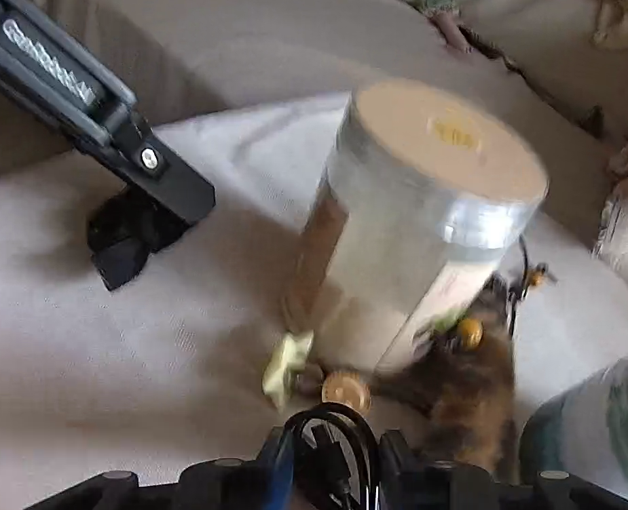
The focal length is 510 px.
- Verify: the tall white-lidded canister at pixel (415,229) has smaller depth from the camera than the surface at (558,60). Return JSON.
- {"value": true}
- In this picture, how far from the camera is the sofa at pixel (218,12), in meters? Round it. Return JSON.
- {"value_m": 0.66}
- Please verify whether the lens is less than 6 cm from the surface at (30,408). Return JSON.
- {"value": false}
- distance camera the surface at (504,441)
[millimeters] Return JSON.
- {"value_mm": 165}
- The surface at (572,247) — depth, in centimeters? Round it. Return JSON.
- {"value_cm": 32}
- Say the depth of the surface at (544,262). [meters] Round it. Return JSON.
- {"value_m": 0.30}
